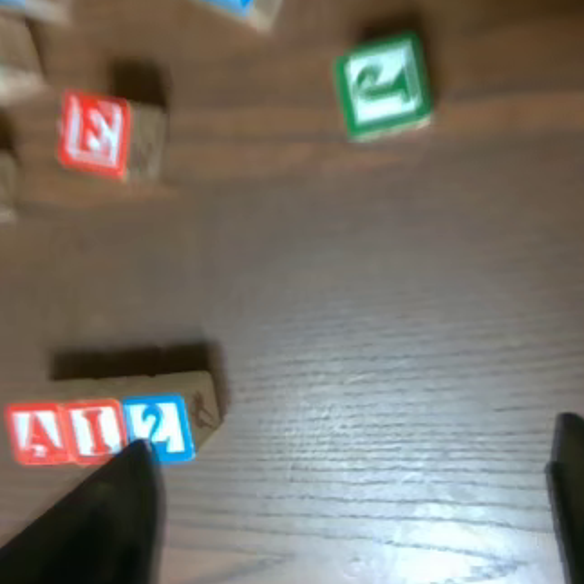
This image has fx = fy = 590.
What offset, measured in the gripper's frame, separates the fingertips from the cube at pixel (382,75)? Use cm. Reply in plain English.
To get to the cube at pixel (382,75): 1 centimetre right, 5 centimetres up and 15 centimetres forward.
Determine the axial distance between the fingertips and the red-lettered block at pixel (37,422). Use cm. Tell me briefly.
Something like 14 centimetres.
can u tell if the red-lettered block at pixel (37,422) is left or right of gripper
Tell me briefly.
Left, no doubt.
